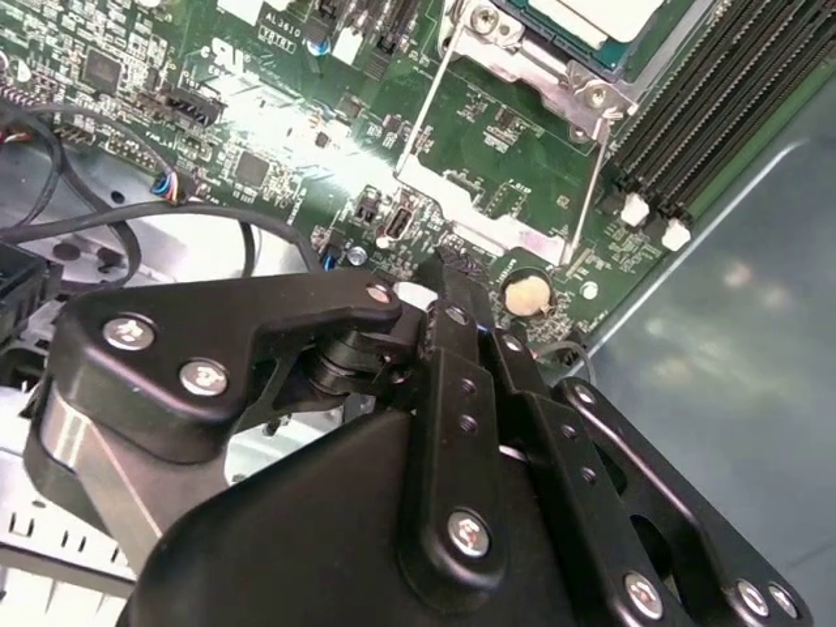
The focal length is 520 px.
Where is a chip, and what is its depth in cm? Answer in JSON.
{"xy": [102, 72], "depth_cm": 18.0}
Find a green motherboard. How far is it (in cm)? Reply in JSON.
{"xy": [294, 136], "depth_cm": 19.1}
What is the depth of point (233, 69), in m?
0.179
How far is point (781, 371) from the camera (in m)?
0.218
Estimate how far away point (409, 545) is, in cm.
6.1
